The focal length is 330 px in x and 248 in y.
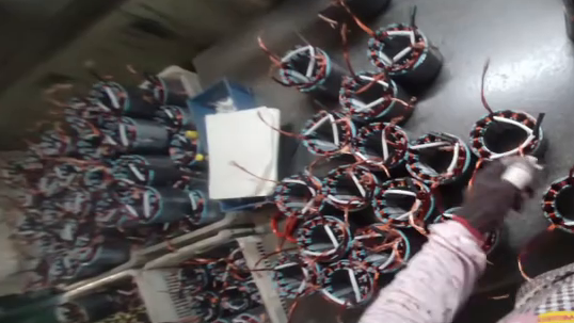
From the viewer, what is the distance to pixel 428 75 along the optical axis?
62.0cm

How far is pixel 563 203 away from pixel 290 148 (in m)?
0.659

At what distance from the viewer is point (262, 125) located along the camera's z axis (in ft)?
2.763

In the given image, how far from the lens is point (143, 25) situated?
5.417ft

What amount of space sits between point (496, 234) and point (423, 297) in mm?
200

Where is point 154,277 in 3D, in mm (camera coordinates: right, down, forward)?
(-350, 454, 1235)

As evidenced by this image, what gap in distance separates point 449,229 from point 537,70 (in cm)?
42.4

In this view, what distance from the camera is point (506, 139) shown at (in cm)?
50.1

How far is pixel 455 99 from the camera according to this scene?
602mm

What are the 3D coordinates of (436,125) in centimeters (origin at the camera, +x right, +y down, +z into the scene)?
(26.2, -10.1, 62.2)

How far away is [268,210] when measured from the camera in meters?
0.903

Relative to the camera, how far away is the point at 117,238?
125.6 centimetres

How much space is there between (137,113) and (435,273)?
40.36 inches

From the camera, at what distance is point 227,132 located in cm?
90.3

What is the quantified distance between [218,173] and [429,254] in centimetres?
62.7

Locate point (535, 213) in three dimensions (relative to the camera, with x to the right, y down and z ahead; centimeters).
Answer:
(37.8, 10.5, 44.7)

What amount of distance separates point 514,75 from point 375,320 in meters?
0.559

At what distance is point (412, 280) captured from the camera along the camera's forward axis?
33.4 cm
